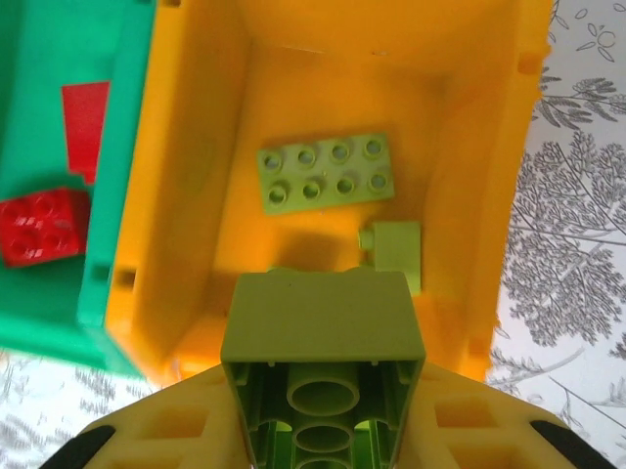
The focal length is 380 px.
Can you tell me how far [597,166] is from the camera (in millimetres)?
190

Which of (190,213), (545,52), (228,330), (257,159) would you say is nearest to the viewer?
(228,330)

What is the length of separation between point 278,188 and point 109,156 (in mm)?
75

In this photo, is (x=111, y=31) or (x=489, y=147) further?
(x=111, y=31)

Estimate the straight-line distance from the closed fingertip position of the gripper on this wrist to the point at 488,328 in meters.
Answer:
0.06

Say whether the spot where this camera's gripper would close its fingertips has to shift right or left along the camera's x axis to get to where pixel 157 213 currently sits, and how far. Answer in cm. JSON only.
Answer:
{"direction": "left", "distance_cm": 5.1}

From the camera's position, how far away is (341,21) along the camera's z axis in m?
0.16

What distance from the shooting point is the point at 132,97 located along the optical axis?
117mm

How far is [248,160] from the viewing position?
0.19 meters

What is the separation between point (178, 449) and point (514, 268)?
18.3cm

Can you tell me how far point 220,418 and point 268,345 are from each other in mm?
16

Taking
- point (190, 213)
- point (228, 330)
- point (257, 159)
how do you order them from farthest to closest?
point (257, 159), point (190, 213), point (228, 330)

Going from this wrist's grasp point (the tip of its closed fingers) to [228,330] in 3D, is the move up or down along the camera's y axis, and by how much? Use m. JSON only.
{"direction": "up", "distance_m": 0.019}

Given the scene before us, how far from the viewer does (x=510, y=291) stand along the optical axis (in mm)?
194

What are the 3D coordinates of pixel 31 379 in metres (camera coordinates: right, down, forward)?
(-0.155, 0.079, 0.206)

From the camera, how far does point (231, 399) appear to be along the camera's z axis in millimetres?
70

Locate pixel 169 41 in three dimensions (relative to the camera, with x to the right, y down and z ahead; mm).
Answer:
(-44, -59, 115)

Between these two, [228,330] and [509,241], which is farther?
[509,241]

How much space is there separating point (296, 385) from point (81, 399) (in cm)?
19.5

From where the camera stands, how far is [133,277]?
0.12 metres

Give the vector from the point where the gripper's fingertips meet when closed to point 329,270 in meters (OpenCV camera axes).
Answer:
(0.005, -0.017, 0.100)

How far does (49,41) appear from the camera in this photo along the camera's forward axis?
0.637 ft

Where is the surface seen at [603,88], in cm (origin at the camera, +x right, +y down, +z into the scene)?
(14.4, -7.3, 18.8)

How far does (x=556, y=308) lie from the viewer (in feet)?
0.63

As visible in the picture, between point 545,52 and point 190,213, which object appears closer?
point 545,52
